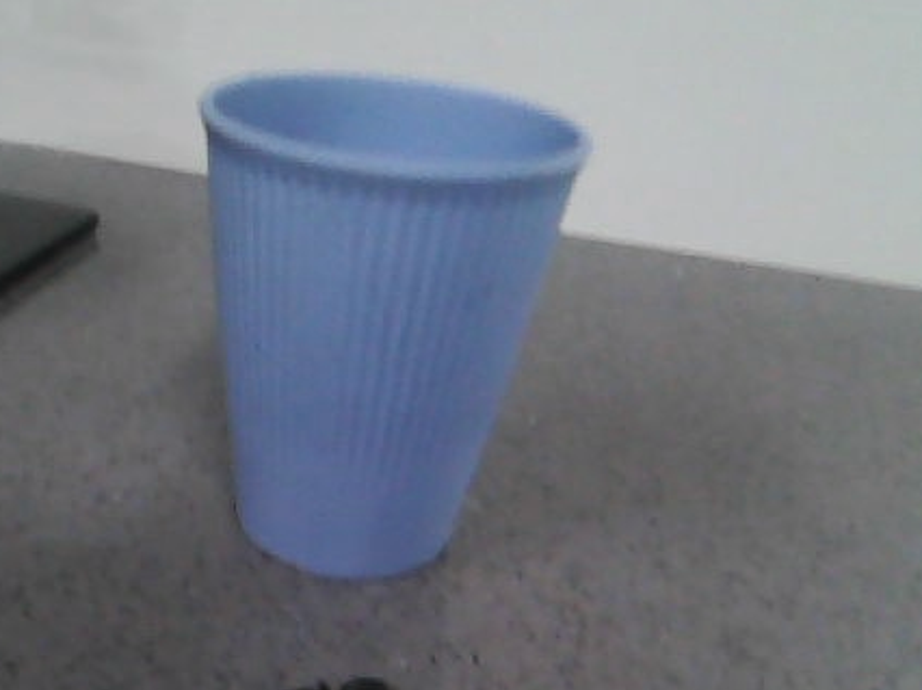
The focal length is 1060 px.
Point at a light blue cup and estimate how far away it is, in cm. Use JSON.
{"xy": [386, 208], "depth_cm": 18.8}
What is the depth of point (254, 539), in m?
0.26
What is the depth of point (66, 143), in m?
0.54
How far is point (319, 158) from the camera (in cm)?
18.4
